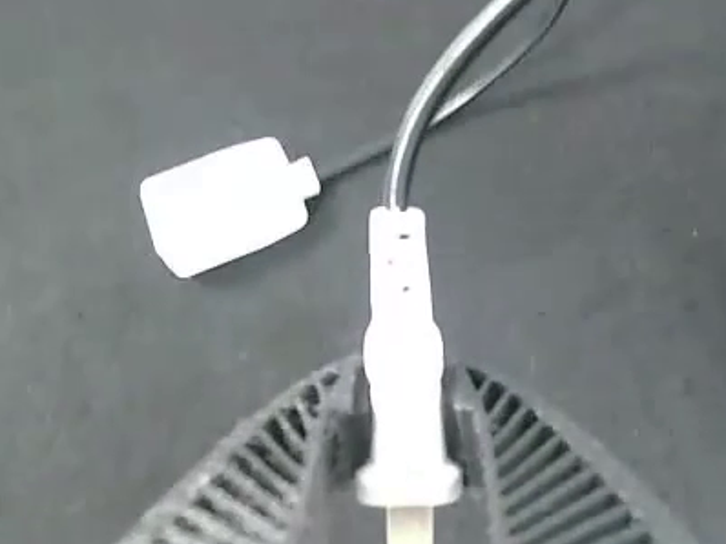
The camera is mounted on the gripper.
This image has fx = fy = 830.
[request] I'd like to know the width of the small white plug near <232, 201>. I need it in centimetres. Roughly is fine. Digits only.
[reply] 3
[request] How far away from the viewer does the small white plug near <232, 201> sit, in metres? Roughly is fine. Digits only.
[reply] 0.27
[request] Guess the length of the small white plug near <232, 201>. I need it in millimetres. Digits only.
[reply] 56
